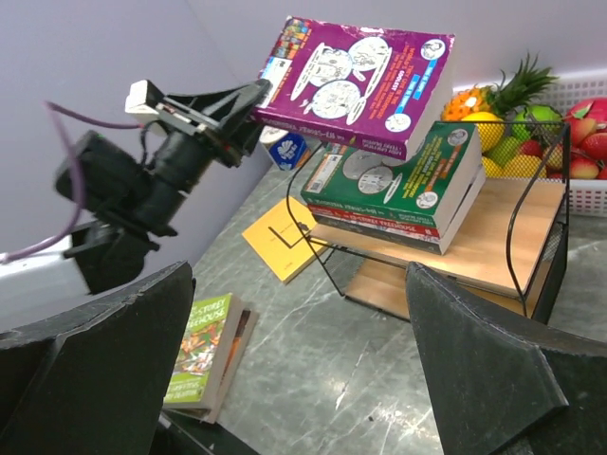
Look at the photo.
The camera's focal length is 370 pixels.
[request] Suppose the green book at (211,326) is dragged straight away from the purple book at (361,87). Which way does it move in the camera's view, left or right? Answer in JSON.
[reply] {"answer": "left"}
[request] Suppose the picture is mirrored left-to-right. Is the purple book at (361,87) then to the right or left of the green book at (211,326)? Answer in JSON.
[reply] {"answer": "left"}
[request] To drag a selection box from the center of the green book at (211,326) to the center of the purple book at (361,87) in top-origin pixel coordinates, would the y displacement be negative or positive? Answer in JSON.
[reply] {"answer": "negative"}
